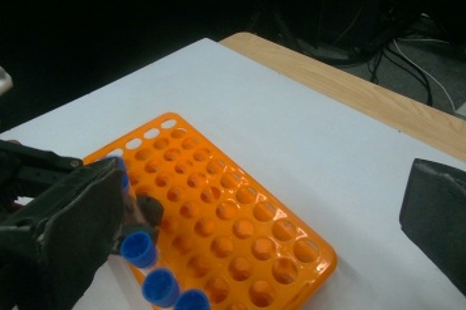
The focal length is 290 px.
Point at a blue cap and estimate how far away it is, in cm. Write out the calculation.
Location: (160, 287)
Endpoints: (143, 287), (178, 287)
Apparent size = 178 − 143 = 35 px
Actual size ≈ 1.7 cm
Depth = focal length × actual size / apparent size = 290 × 1.7 / 35 = 14.1 cm
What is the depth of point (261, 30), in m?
1.526
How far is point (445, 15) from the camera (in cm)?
144.3
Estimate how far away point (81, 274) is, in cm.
6.7
